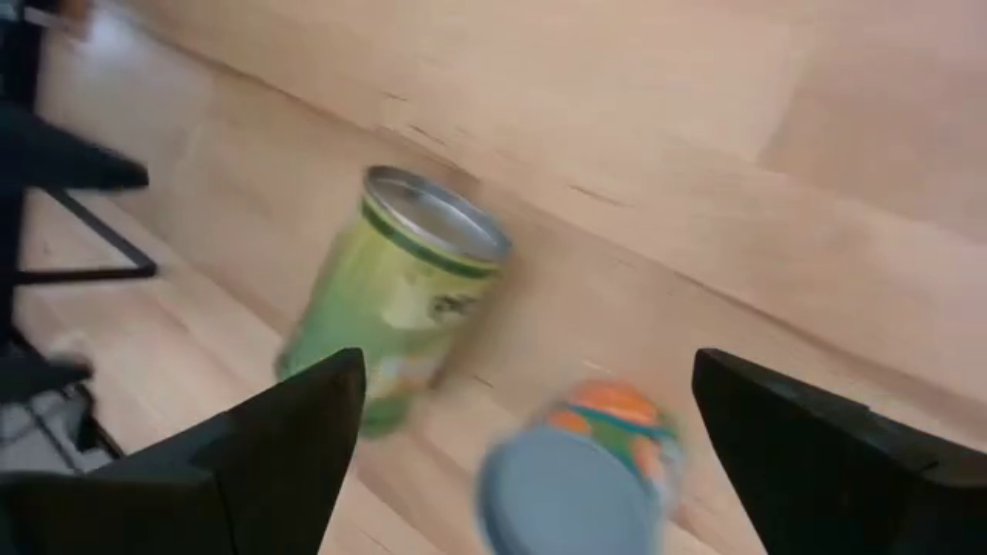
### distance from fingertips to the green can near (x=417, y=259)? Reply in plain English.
From the end effector fingertips to the green can it is 3.2 inches.

